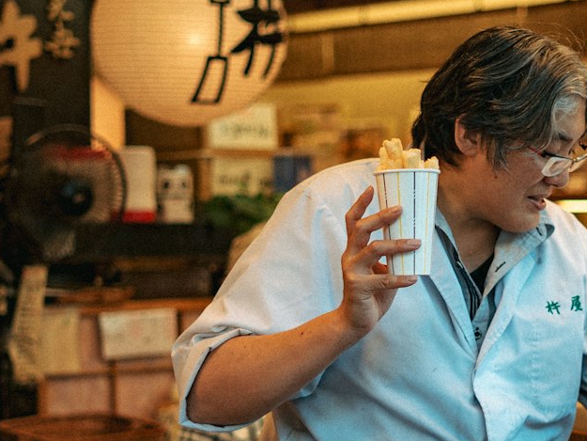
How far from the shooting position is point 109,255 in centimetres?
586

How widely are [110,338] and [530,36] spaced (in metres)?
3.45

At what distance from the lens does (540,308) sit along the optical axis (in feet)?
7.64

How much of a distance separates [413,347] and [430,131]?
0.35 m

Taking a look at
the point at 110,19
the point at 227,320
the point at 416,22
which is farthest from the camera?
the point at 416,22

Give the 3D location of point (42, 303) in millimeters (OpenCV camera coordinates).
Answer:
(-902, 300, 5454)

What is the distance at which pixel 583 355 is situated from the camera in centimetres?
244

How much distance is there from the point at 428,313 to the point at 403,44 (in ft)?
19.0

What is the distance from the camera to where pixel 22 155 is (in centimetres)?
550

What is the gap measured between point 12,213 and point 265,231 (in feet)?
10.7

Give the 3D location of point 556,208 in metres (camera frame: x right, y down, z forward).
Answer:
(0.44, -0.02, 2.49)

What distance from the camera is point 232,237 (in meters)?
6.38

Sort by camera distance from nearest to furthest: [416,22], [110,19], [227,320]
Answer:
[227,320]
[110,19]
[416,22]

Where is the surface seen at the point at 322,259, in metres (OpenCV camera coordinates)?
(0.04, 0.06, 2.21)

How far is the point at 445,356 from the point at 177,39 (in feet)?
9.31

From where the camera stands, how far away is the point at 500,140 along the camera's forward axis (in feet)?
7.18

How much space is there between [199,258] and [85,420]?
5.03 feet

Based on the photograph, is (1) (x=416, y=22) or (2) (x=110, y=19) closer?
(2) (x=110, y=19)

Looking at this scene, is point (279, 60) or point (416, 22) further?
point (416, 22)

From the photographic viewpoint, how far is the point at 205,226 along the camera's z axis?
249 inches

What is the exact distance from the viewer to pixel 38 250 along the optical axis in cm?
544

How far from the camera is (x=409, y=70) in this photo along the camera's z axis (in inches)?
312
